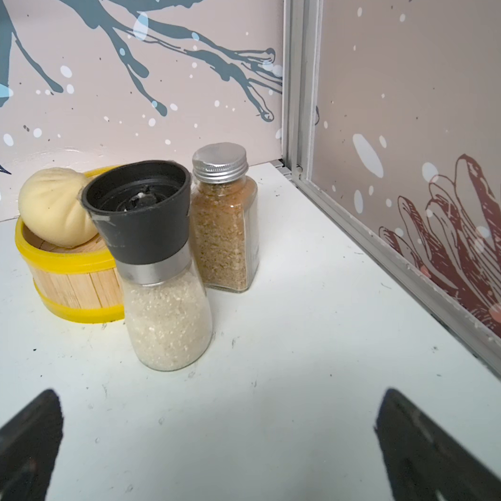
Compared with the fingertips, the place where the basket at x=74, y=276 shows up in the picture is higher.
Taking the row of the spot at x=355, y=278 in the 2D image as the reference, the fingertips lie below it.
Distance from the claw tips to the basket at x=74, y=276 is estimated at 18.8 centimetres.
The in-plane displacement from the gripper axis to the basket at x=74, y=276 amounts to 11.2 centimetres to the left and 5.7 centimetres down.
